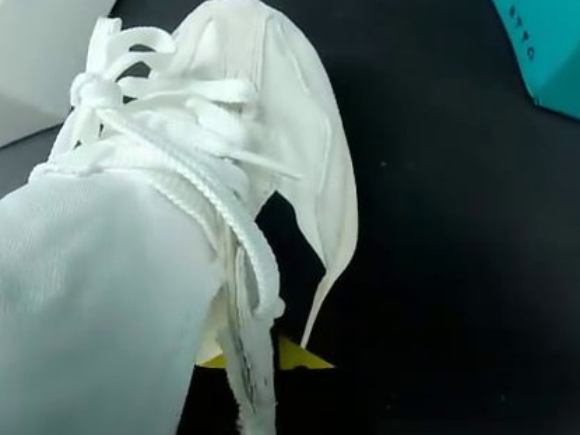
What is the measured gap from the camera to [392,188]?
156 mm

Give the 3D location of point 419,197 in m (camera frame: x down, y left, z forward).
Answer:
(-0.011, -0.072, 0.152)

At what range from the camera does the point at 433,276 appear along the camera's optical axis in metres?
0.144

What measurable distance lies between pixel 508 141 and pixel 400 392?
6.40 inches

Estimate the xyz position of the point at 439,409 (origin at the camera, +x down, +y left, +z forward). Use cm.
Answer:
(10.9, -9.0, 13.0)

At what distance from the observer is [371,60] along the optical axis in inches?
6.72

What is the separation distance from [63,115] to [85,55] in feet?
0.253

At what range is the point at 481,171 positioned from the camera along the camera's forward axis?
146mm

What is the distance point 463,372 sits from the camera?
0.131m

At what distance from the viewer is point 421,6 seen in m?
0.169

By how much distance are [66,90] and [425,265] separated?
351 millimetres

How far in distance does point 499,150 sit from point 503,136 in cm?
1.1

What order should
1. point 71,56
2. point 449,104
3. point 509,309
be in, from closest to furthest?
point 509,309, point 449,104, point 71,56

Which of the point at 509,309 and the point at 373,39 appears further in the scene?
the point at 373,39

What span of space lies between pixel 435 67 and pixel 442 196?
3.47 inches

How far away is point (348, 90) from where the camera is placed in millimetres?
171

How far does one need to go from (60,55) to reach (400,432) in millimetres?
427

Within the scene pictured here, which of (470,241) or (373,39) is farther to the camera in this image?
(373,39)

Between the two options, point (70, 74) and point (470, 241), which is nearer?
point (470, 241)

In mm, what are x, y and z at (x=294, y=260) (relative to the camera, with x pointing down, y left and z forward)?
(24, -2, 161)

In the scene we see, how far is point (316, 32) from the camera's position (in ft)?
0.598

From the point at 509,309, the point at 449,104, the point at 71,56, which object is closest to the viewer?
the point at 509,309

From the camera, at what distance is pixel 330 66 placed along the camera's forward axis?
17.6 cm
